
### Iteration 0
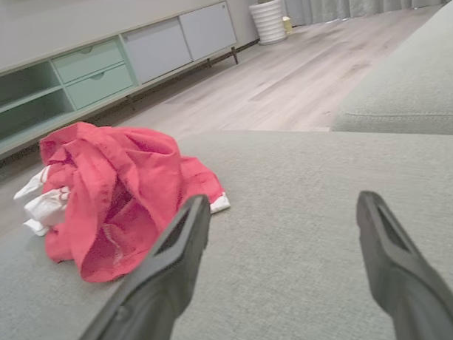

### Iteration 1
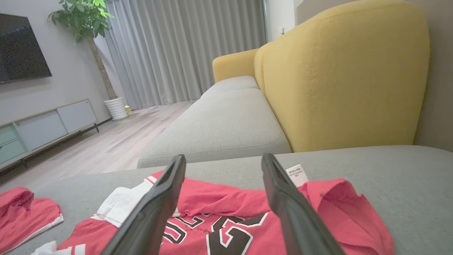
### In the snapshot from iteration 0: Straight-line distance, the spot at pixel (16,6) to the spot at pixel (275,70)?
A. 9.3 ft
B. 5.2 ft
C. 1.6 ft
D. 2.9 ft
B. 5.2 ft

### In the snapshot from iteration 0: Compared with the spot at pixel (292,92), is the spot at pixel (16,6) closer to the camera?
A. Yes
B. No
B. No

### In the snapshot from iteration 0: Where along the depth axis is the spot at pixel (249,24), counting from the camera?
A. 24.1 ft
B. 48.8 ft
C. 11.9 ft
C. 11.9 ft

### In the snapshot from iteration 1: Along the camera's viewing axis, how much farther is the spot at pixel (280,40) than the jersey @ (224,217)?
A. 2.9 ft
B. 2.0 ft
B. 2.0 ft

